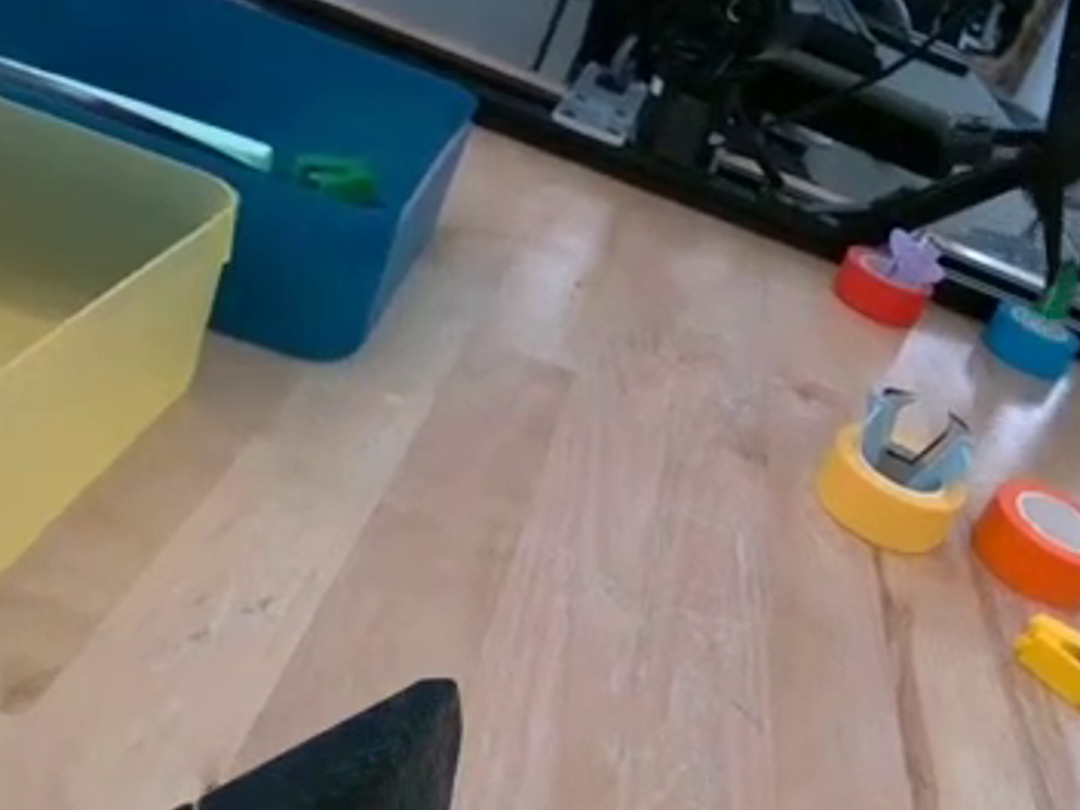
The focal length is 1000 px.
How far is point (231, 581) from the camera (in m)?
0.28
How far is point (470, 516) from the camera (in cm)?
34.0
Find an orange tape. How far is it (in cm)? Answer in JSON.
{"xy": [1041, 541], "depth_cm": 42.5}
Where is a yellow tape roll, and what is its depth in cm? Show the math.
Position in the image: (900, 516)
Edges: (826, 461), (946, 534)
Span in the image = √((946 − 826)² + (534 − 461)²) = 140 px
True span ≈ 6.0 cm
Distance = focal length × true span / span in the image = 1000 × 6.0 / 140 = 42.9 cm
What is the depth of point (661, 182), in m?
0.68
